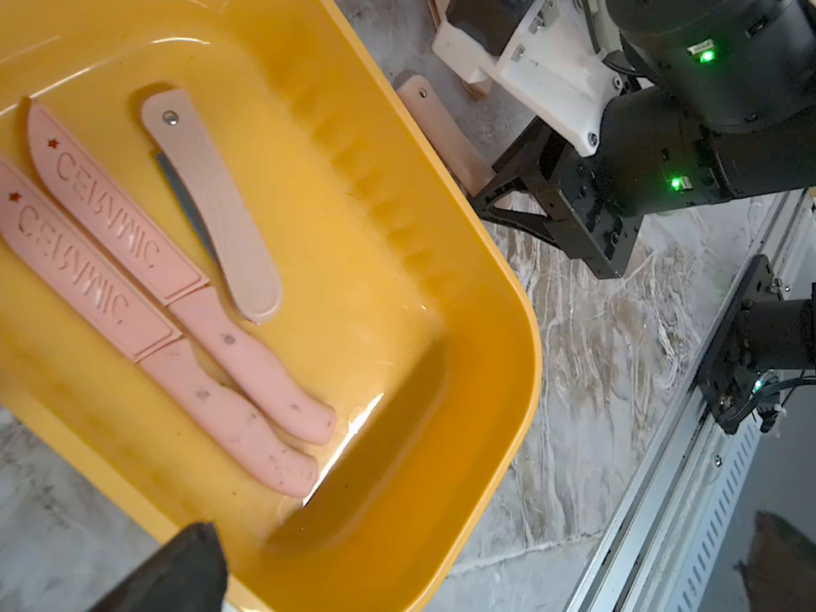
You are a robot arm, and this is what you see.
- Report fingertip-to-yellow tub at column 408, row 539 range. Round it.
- 6 in
